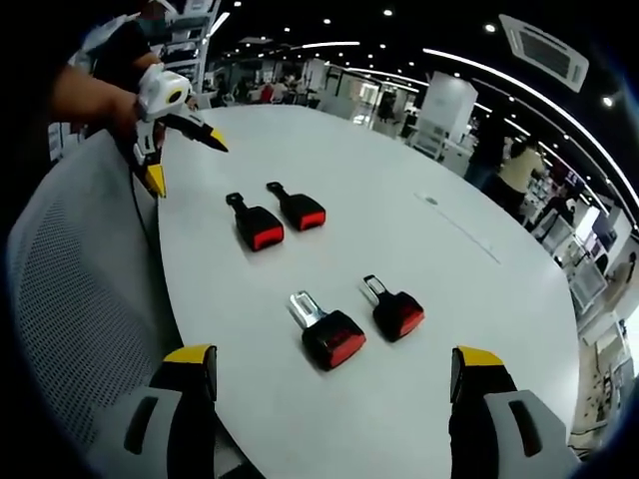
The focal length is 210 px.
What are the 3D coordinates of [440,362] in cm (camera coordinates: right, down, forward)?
(14.5, 14.7, 21.2)

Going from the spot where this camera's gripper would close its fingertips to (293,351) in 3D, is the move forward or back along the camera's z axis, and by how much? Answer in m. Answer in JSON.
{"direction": "forward", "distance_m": 0.073}

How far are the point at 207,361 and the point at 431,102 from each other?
5.397 metres

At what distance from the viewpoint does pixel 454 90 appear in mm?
3007

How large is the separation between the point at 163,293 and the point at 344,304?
0.796 ft

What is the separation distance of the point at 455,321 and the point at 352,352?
181 millimetres

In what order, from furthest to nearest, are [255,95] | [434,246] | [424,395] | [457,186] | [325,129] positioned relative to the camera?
1. [255,95]
2. [325,129]
3. [457,186]
4. [434,246]
5. [424,395]

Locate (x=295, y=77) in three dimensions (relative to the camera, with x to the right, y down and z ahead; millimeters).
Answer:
(-798, -4354, 4104)

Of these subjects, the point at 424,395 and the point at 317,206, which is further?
the point at 317,206

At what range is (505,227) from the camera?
0.609m

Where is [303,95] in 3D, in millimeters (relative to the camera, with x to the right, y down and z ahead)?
(-559, -3666, 4142)

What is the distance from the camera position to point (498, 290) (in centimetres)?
33.4

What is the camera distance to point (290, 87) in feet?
13.560

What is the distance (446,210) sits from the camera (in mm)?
537

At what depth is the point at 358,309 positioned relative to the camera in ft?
0.826

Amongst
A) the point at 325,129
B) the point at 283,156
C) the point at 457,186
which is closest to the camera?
the point at 283,156

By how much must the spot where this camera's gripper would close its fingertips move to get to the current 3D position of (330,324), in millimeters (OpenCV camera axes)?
(1, 15, 73)

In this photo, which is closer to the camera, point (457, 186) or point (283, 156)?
point (283, 156)

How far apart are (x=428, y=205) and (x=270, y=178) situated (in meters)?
0.415

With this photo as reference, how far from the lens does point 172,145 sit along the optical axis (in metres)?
0.548

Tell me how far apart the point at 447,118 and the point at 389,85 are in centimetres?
213.0

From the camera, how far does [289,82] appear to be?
13.428 ft

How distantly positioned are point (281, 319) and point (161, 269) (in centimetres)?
19.9

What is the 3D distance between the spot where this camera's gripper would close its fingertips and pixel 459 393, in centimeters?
8.4

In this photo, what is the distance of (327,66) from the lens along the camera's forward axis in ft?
13.295

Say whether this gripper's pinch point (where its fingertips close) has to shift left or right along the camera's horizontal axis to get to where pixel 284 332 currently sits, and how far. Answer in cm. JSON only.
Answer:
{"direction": "left", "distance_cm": 4.9}

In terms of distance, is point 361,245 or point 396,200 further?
point 396,200
